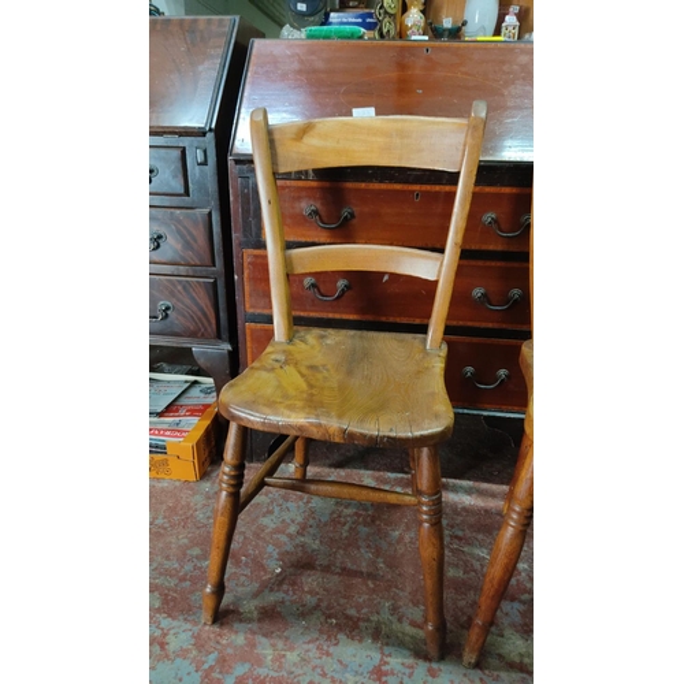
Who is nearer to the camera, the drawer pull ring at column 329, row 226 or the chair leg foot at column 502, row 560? The chair leg foot.
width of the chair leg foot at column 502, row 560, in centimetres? 4.3cm, roughly.
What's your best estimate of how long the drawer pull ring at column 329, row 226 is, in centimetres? Probably 10.0cm.
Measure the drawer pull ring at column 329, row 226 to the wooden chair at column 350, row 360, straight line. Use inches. The distance is about 11.9in.
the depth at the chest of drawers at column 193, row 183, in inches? The camera is 56.2in from the chest of drawers at column 193, row 183.
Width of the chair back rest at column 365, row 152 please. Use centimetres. 42.1cm
